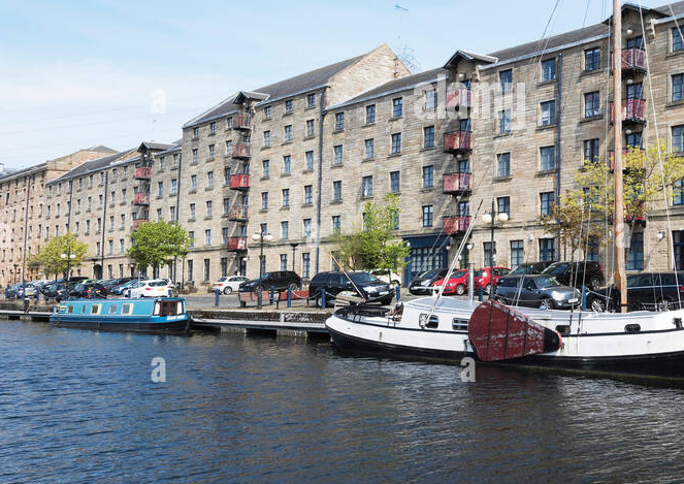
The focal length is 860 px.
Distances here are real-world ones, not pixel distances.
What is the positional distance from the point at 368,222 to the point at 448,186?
5.85 metres

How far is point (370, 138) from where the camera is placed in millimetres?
66616

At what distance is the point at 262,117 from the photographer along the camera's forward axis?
79154 millimetres

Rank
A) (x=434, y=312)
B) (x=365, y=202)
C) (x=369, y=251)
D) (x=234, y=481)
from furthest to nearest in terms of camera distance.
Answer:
(x=365, y=202) > (x=369, y=251) > (x=434, y=312) > (x=234, y=481)

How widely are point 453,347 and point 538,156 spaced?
26.5 m

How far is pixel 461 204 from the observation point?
58.1 metres

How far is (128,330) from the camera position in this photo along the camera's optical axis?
52928mm

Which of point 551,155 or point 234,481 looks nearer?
point 234,481

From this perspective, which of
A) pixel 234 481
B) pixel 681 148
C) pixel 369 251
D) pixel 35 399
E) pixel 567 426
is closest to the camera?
pixel 234 481

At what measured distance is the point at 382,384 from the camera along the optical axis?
2603cm

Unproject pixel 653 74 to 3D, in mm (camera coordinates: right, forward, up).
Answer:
(18045, 47491, 9636)

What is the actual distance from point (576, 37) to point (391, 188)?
18.4 metres

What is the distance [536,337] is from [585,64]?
28.7m

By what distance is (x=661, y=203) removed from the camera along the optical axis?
4639 cm

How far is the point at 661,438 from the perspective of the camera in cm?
1685

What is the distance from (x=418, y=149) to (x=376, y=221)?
758 cm

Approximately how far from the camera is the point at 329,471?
15602 mm

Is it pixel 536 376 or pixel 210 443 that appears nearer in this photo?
pixel 210 443

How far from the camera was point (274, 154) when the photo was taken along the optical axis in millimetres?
77309

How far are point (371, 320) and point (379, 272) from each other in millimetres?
20491

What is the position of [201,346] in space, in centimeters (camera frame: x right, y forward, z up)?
(-633, 4187, -471)

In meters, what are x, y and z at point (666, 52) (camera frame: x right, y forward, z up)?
(18.67, 46.88, 10.87)

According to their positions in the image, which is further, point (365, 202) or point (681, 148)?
point (365, 202)
